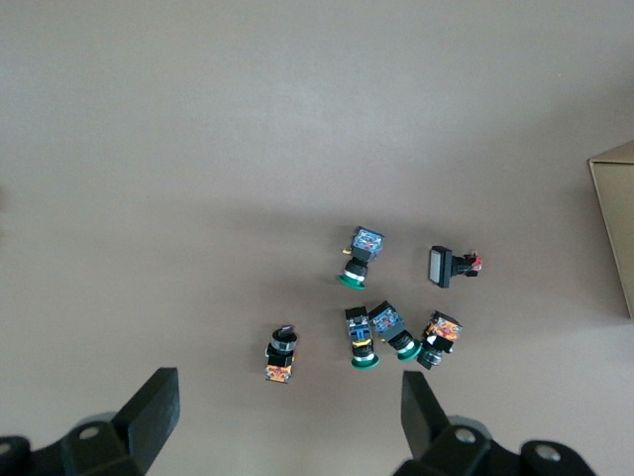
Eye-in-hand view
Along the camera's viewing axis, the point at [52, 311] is 21.5 in out.
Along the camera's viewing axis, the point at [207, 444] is 23.1 in out.
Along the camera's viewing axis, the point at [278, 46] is 18.6 in out.
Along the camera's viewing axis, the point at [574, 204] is 19.9 in out.
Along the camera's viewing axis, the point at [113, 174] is 19.9 in out.
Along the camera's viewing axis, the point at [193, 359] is 21.9 in out.
